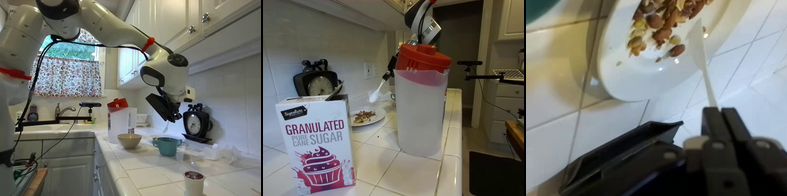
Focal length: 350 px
the plate near [620, 78] vs the spot at pixel [628, 4] closest: spot at pixel [628, 4]
the nuts near [681, 0] vs the spot at pixel [736, 95] closest: nuts near [681, 0]
the spot at pixel [723, 136] vs the spot at pixel [631, 79] closest: spot at pixel [723, 136]
the spot at pixel [716, 150] vs the spot at pixel [546, 54] closest: spot at pixel [716, 150]
the spot at pixel [765, 124] distance from lens (cm): 68.3
the plate near [620, 78] / the spot at pixel [765, 124] distance (cm): 43.4
dist the spot at pixel [631, 79] to the nuts near [681, 0] (cm): 9.4
